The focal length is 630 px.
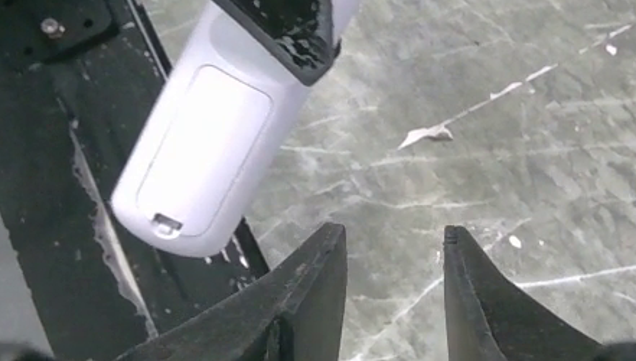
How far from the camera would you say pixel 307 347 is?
3.82 inches

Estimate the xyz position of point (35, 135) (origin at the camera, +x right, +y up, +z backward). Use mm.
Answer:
(-171, 28, -413)

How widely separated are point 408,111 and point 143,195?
0.664 ft

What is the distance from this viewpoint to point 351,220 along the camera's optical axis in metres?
0.376

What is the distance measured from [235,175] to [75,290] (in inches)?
7.88

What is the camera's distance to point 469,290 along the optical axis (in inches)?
3.83

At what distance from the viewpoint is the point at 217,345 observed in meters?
0.080

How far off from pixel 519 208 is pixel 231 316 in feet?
0.986

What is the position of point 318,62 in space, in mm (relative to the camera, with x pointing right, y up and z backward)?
(1, 38, -204)

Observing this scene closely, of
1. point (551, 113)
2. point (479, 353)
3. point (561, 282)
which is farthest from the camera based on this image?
point (551, 113)

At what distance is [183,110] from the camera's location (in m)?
0.219

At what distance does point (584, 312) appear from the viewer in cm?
34.2

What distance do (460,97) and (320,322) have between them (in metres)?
0.301

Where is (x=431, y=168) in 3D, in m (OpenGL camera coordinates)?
(0.070, 0.007, -0.377)

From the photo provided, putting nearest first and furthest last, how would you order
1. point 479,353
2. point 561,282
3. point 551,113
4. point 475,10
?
1. point 479,353
2. point 561,282
3. point 551,113
4. point 475,10

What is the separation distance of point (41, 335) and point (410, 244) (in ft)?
0.702

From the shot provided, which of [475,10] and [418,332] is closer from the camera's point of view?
[418,332]

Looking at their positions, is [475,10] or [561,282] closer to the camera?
[561,282]

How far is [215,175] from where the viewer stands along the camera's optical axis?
0.226 meters

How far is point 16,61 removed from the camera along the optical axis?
423 millimetres

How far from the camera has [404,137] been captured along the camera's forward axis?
0.384 m

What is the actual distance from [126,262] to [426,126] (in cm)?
19.4

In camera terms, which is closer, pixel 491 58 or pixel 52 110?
pixel 491 58
